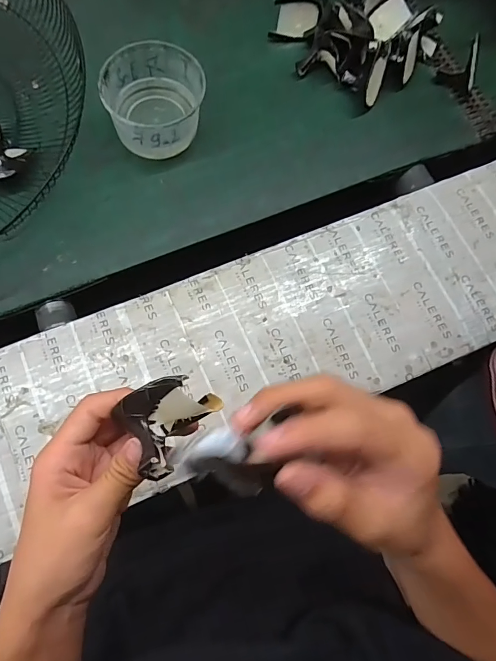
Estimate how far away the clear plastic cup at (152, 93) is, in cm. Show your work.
Edges: (153, 40), (153, 160)
Physical span ≈ 14.3 cm
Apparent span = 160 - 40 = 120 px
Focal length ≈ 410 px
Distance from the camera = focal length · physical span / apparent span = 410 · 14.3 / 120 = 48.9 cm
